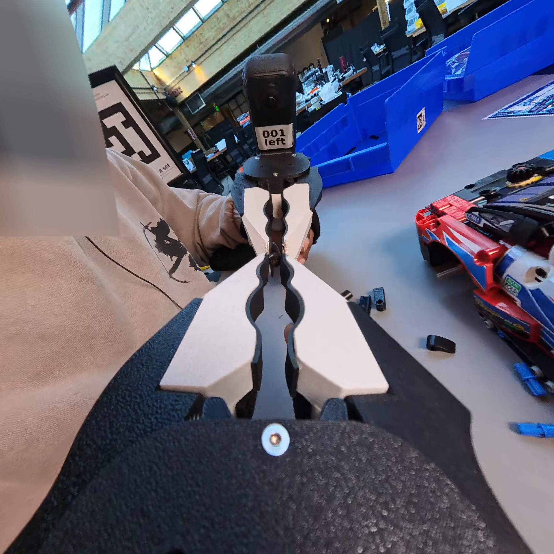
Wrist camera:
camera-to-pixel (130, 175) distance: 37 cm.
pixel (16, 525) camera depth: 14 cm.
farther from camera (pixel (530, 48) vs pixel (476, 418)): Pixel (530, 48).
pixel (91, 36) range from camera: 398 cm.
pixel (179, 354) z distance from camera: 7 cm.
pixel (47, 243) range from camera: 20 cm.
